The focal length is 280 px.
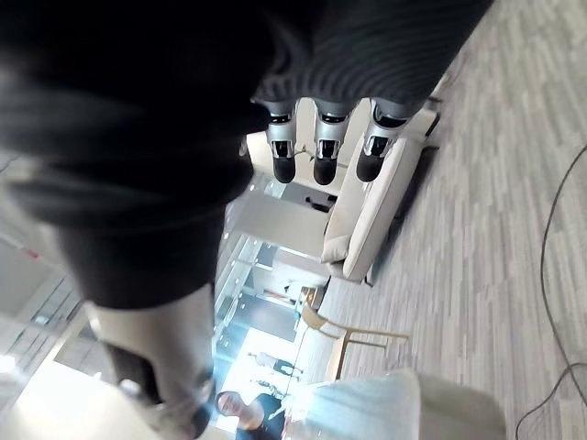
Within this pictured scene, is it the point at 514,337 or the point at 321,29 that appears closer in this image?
the point at 321,29

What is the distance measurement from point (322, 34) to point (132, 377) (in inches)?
3.80

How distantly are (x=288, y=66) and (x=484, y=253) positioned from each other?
151.9 centimetres

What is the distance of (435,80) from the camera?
0.09m

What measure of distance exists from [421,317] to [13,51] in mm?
1898

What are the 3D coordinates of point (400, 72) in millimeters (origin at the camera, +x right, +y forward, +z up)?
(32, 78, 44)

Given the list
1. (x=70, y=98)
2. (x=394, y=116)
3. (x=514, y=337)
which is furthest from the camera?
(x=514, y=337)

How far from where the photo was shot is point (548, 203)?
0.99 meters

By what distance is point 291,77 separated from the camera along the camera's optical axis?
74mm

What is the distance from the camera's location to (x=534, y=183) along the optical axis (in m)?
1.10

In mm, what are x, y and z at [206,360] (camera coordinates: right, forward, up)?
(-23, 80, -37)

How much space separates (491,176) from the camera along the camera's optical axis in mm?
1424

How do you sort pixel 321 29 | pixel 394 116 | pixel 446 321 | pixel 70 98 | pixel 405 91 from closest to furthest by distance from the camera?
1. pixel 70 98
2. pixel 321 29
3. pixel 405 91
4. pixel 394 116
5. pixel 446 321

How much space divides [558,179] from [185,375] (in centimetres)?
137.1

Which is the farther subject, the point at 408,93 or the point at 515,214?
the point at 515,214

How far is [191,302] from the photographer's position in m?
0.07

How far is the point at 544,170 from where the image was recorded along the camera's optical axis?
1.07 m

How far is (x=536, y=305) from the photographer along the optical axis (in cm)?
90.6

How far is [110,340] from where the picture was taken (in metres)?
0.07

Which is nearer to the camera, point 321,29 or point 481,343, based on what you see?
point 321,29

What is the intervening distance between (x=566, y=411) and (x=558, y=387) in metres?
0.06

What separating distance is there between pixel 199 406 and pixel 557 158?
1.44 meters

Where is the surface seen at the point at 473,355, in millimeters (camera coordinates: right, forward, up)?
(763, 1119, -506)
